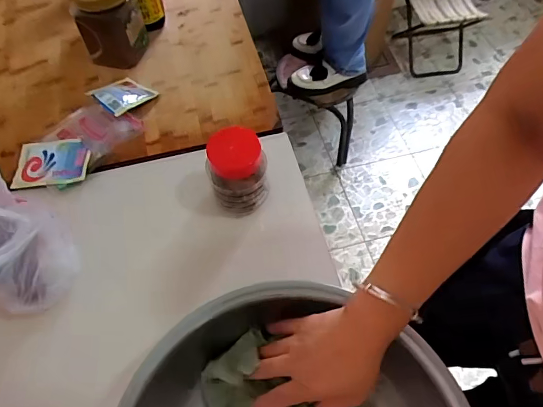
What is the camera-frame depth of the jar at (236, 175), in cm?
58.4
